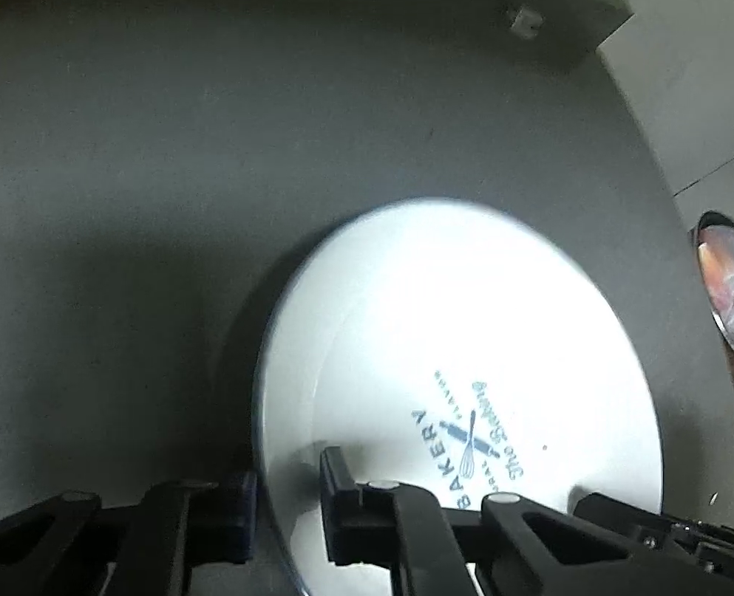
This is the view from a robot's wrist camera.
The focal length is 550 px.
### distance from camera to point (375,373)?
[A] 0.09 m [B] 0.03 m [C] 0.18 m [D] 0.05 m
C

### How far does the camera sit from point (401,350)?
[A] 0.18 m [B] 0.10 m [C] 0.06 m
A

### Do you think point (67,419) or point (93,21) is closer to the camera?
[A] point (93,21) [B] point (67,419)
B

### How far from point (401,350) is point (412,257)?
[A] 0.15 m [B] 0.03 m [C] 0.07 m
B

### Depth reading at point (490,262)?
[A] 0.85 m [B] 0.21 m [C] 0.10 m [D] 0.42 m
B

